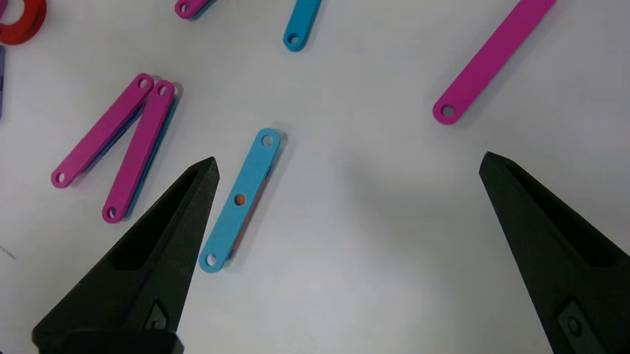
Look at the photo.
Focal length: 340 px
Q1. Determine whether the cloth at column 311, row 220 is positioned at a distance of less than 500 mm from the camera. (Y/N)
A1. The camera can't see the cloth from here.

Q2. Which one is more distant from the lens: point column 150, row 133 or point column 296, row 305? Answer in a sentence.
A2. My answer is point column 150, row 133.

Q3. Can you see a light-blue strip? (Y/N)
A3. Y.

